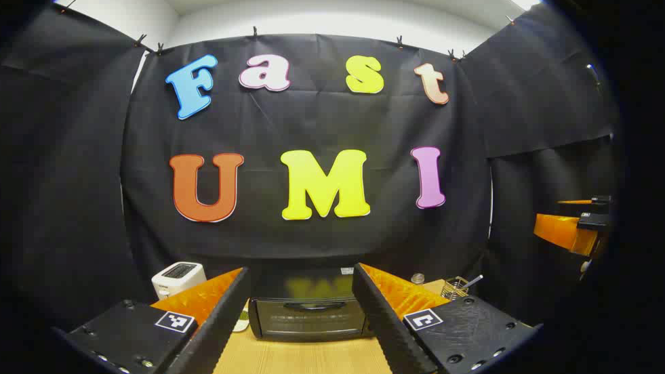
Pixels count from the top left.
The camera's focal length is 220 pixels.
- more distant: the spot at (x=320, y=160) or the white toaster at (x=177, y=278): the spot at (x=320, y=160)
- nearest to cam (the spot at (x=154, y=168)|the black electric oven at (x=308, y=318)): the black electric oven at (x=308, y=318)
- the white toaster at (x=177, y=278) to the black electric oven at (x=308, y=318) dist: 15.8 inches
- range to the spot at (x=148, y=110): 23.8 inches
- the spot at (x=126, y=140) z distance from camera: 21.8 inches
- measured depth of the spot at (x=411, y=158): 33.9 inches
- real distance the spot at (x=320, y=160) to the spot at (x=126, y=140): 32.4 inches
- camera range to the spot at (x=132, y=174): 22.5 inches
